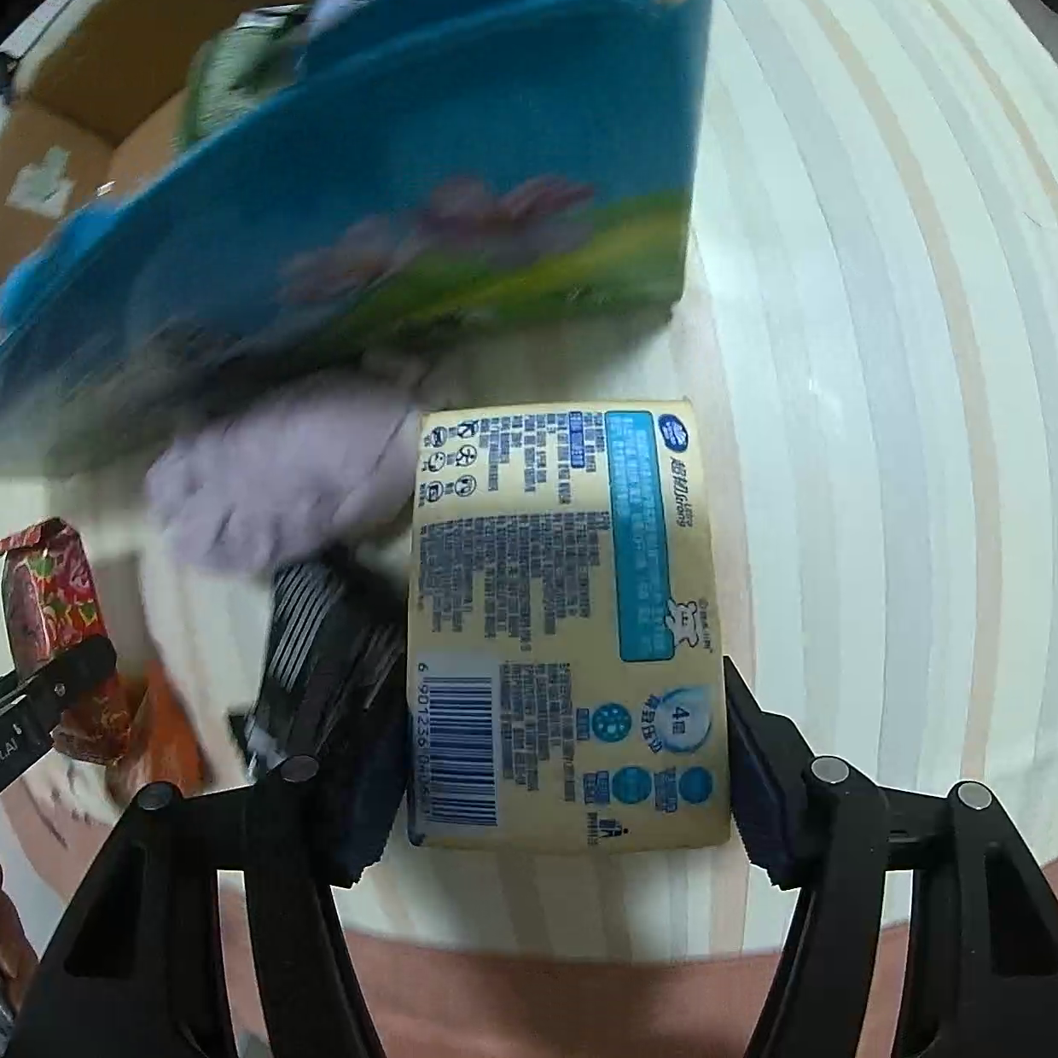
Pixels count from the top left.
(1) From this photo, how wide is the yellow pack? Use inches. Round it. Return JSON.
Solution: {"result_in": 2}
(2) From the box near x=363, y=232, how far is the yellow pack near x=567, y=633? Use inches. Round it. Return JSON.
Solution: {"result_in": 3}
